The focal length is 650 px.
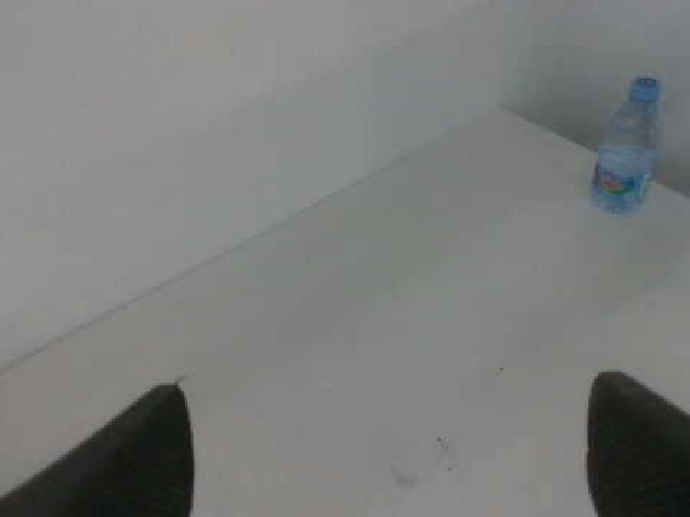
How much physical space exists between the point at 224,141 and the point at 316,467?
35.5 cm

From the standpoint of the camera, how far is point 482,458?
0.561 meters

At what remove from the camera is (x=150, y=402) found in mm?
107

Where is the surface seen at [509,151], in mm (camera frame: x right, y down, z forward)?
(222, -144, 868)

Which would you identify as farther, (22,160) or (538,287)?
(538,287)

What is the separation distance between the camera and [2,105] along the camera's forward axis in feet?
1.820

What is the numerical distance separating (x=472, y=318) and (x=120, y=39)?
0.425m

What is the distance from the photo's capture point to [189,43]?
623 mm

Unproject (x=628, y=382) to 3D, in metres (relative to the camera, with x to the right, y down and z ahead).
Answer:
(0.048, 0.021, 0.108)

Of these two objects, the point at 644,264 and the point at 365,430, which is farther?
the point at 644,264

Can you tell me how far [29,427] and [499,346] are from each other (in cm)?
46.3

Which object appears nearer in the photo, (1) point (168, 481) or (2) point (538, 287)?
(1) point (168, 481)

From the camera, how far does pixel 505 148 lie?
874 mm

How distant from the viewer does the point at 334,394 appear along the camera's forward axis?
626 mm

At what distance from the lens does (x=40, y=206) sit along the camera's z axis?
0.626 metres

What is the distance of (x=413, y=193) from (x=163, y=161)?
1.023ft

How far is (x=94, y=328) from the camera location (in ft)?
2.376
